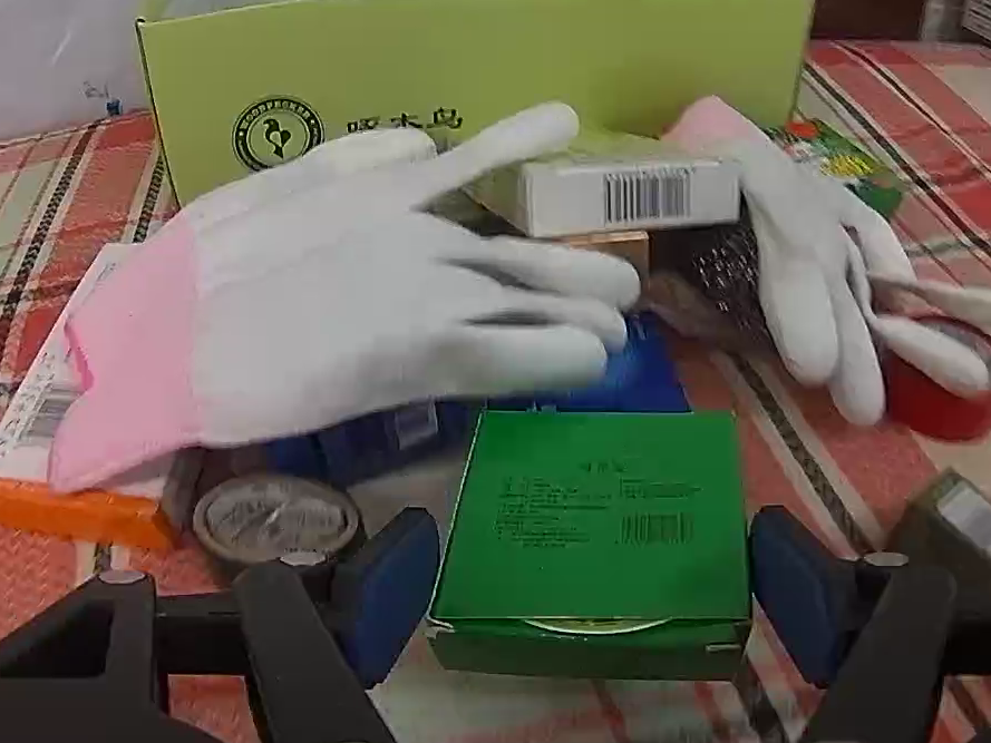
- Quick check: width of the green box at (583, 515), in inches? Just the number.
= 2.1
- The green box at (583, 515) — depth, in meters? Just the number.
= 0.146
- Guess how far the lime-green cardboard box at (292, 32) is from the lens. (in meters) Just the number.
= 0.278
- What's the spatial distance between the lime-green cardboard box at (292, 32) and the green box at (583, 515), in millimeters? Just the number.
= 221
